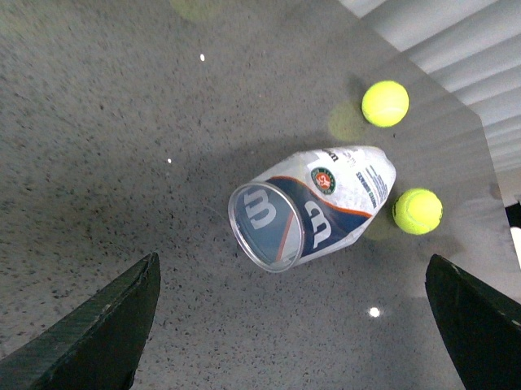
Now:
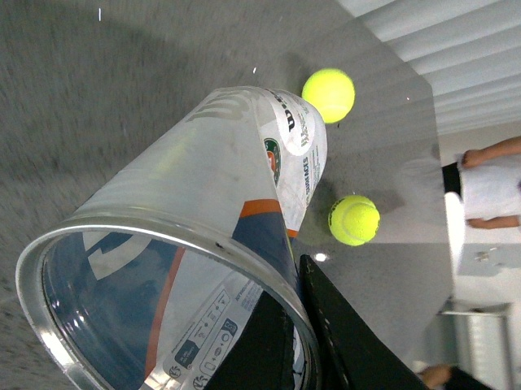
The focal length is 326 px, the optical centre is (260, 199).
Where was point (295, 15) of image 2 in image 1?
[351, 46]
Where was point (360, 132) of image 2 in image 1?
[414, 145]
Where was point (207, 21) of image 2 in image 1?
[289, 43]
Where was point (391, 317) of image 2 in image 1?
hidden
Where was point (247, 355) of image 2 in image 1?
on the gripper
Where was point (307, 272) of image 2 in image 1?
on the gripper
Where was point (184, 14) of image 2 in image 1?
[274, 36]
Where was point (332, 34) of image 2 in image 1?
[382, 63]
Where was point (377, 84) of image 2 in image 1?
[425, 109]
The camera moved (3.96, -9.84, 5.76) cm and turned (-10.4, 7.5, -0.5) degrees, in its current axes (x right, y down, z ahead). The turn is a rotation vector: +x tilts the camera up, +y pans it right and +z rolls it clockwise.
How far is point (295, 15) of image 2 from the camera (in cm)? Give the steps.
Match in image 1: (351, 46)
Lens distortion: small
With the camera's turn undone = (351, 46) rotated by (10.4, -7.5, 0.5) degrees = (315, -27)
Parallax in y = -27 - 15 = -42 px
Pixels from centre = -27 - 199 = -226 px
Depth = (focal length * move down - pixels from centre * move ahead) / parallax = (326 * (-9.84) - (-226) * 5.76) / (-42) = (-3207.84 - (-1301.76)) / (-42) = -1906.08 / (-42) = 45.4 cm
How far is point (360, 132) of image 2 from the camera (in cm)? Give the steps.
Match in image 1: (414, 145)
Lens distortion: small
With the camera's turn undone = (414, 145) rotated by (10.4, -7.5, 0.5) degrees = (371, 87)
Parallax in y = 87 - 132 = -45 px
Pixels from centre = 87 - 199 = -112 px
Depth = (focal length * move down - pixels from centre * move ahead) / parallax = (326 * (-9.84) - (-112) * 5.76) / (-45) = (-3207.84 - (-645.12)) / (-45) = -2562.72 / (-45) = 56.9 cm
